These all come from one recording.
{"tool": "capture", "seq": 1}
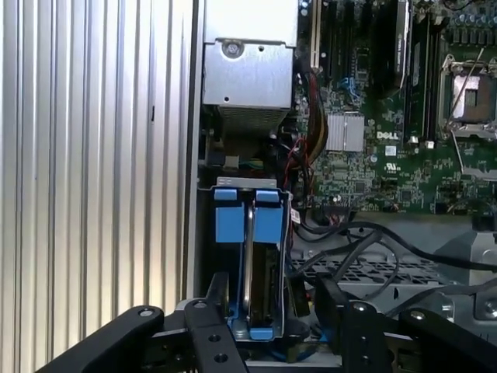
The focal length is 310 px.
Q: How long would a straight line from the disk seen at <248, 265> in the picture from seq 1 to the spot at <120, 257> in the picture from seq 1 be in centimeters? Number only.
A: 21.3
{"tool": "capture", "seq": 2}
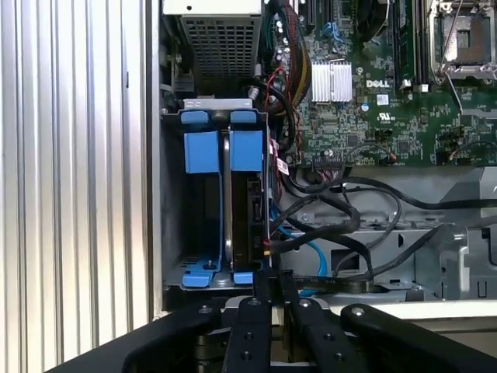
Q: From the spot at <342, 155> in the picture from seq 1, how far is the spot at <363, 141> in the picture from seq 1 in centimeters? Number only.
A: 3.2
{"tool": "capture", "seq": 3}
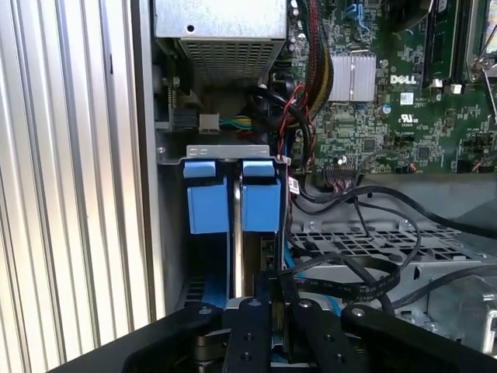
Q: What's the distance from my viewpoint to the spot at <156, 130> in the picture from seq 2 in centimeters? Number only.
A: 18.7
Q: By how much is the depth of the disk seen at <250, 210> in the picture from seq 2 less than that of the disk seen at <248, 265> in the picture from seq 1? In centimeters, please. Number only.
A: 3.3
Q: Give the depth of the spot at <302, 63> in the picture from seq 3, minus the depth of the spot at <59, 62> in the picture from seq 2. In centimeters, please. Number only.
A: -6.3
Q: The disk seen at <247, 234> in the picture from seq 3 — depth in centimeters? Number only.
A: 18.1
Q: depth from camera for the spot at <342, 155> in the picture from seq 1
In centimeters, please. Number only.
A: 36.9
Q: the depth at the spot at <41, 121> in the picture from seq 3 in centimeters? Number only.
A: 30.2
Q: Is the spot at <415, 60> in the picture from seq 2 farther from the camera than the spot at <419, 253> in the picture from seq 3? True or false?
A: true
